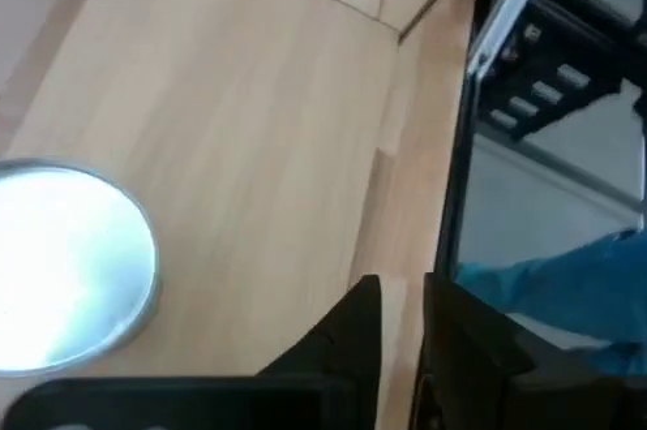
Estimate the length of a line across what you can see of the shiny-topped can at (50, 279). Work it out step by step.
Real size ≈ 6.6 cm
Edges: (50, 162), (50, 370)
Size in pixels = 370 − 162 = 208 px
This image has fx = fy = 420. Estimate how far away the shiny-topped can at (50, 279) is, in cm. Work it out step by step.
Depth = focal length × real size / size in pixels = 420 × 6.6 / 208 = 13.3 cm
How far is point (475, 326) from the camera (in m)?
0.07
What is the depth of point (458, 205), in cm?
38.2
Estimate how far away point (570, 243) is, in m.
1.65
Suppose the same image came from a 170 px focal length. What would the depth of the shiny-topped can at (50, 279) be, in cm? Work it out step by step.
Depth = focal length × real size / size in pixels = 170 × 6.6 / 208 = 5.4 cm
